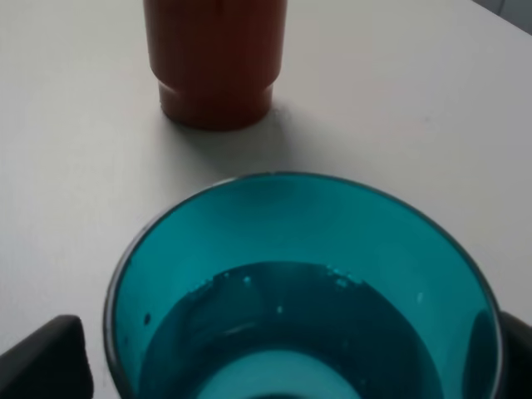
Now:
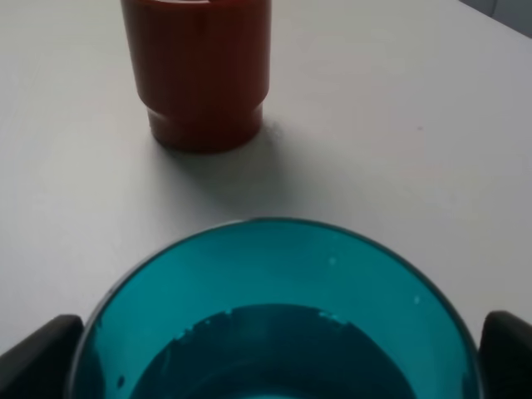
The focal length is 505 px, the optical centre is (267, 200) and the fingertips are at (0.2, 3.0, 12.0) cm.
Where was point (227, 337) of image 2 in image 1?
[240, 291]
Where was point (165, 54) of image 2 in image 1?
[181, 27]
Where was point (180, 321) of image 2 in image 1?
[199, 270]
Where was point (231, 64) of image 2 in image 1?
[246, 41]
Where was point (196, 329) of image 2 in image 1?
[216, 280]
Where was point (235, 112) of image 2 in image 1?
[246, 91]
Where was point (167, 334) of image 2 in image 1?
[189, 282]
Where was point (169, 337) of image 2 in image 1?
[190, 284]
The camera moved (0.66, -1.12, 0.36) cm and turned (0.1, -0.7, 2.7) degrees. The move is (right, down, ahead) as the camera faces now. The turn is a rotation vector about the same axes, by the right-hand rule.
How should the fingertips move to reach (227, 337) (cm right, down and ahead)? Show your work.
Same point in image 1: (240, 291)
Lens distortion: small
Without the rotation = (240, 291) rotated by (-0.1, 0.7, -2.7) degrees = (251, 293)
Disparity in y = 293 - 337 = -44 px
Pixels from centre = 293 - 200 = 93 px
Depth = (focal length * move down - pixels from centre * move ahead) / disparity = (505 * (-1.12) - 93 * 0.36) / (-44) = (-565.6 - 33.48) / (-44) = -599.08 / (-44) = 13.6 cm
Right of the camera = (x - centre x) * depth / focal length = (227 - 267) * 13.6 / 505 = -1.1 cm
Down from the camera = (y - centre y) * depth / focal length = (337 - 200) * 13.6 / 505 = 3.7 cm
From the fingertips = (right, down, depth) - fingertips = (-1.1, 3.7, 13.6) - (0.2, 3.0, 12.0) = (-1.3, 0.7, 1.6) cm
Between the fingers? maybe
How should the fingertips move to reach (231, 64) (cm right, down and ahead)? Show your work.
Same point in image 1: (246, 41)
Lens distortion: small
Without the rotation = (246, 41) rotated by (-0.1, 0.7, -2.7) degrees = (245, 43)
Disparity in y = 43 - 64 = -21 px
Pixels from centre = 43 - 200 = -157 px
Depth = (focal length * move down - pixels from centre * move ahead) / disparity = (505 * (-1.12) - (-157) * 0.36) / (-21) = (-565.6 - (-56.52)) / (-21) = -509.08 / (-21) = 24.2 cm
Right of the camera = (x - centre x) * depth / focal length = (231 - 267) * 24.2 / 505 = -1.7 cm
Down from the camera = (y - centre y) * depth / focal length = (64 - 200) * 24.2 / 505 = -6.5 cm
From the fingertips = (right, down, depth) - fingertips = (-1.7, -6.5, 24.2) - (0.2, 3.0, 12.0) = (-1.9, -9.5, 12.2) cm
Between the fingers? no
